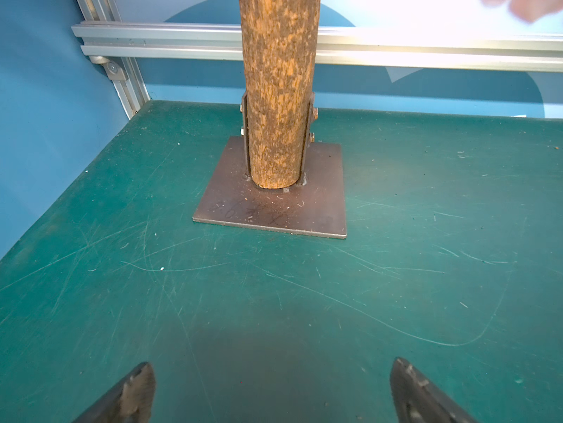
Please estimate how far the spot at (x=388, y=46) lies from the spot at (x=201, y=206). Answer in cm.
28.8
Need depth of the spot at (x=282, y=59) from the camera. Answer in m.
0.164
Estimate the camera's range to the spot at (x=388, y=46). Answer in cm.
30.9
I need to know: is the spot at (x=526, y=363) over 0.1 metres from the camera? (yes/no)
yes
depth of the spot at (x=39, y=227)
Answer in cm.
21.1
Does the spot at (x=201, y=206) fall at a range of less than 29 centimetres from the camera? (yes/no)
yes
